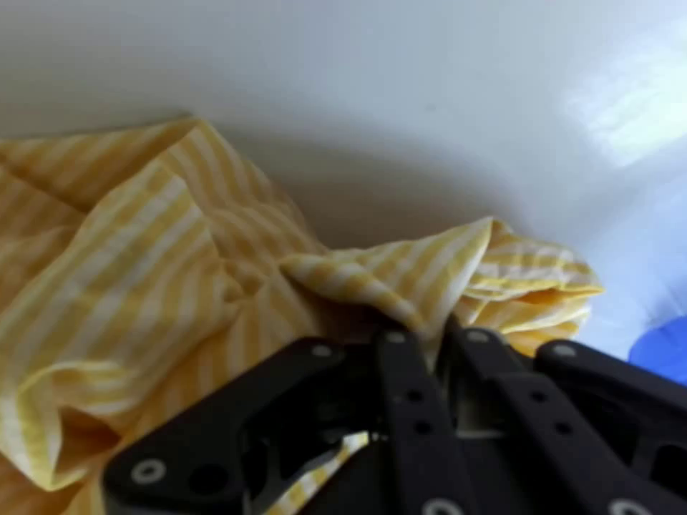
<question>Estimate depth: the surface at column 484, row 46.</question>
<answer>Its depth is about 170 millimeters.</answer>
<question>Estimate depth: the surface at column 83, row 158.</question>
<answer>Its depth is about 166 millimeters.</answer>
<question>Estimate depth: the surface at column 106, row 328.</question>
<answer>Its depth is about 124 millimeters.</answer>
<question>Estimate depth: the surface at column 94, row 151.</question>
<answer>Its depth is about 167 millimeters.</answer>
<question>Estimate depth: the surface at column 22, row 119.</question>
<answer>Its depth is about 172 millimeters.</answer>
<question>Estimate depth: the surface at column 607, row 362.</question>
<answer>Its depth is about 120 millimeters.</answer>
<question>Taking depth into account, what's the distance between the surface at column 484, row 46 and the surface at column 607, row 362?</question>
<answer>Roughly 104 millimeters.</answer>
